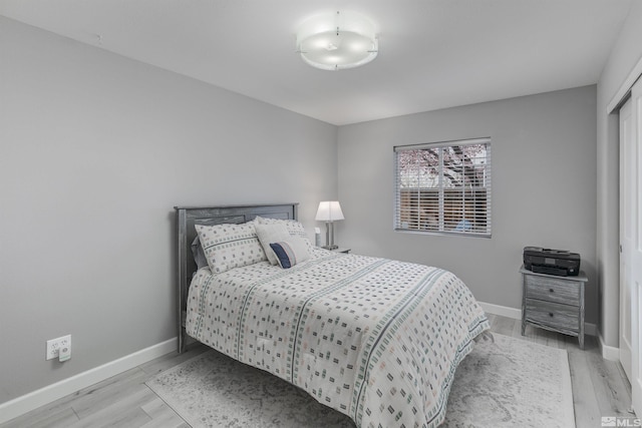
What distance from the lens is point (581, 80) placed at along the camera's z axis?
2928 mm

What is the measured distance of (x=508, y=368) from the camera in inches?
97.1

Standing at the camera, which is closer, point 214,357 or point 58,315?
point 58,315

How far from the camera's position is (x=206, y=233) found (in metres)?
2.66

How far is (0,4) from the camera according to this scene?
1818mm

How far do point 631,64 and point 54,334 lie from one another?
401 cm

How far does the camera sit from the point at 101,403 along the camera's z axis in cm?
210

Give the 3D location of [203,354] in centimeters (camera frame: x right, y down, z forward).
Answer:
(-101, 121, 274)

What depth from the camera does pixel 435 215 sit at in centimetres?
408

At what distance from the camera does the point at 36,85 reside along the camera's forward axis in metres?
2.05

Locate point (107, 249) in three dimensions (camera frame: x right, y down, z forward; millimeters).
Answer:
(-1596, 263, 2389)

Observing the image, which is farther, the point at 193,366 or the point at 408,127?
the point at 408,127

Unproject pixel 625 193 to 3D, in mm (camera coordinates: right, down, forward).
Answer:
(2205, -145, 2311)

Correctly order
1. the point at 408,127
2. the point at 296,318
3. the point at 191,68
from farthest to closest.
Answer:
the point at 408,127
the point at 191,68
the point at 296,318

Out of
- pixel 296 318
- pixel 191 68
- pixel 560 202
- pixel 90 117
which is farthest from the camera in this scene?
pixel 560 202

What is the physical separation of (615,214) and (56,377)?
4.29 metres

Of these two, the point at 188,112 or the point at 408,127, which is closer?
the point at 188,112

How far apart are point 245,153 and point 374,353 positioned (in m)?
2.52

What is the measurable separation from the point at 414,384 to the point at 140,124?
2.65 m

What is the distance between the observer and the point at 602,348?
2672 millimetres

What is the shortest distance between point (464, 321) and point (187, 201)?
2486 millimetres

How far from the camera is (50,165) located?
2.11m

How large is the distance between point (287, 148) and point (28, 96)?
240 centimetres
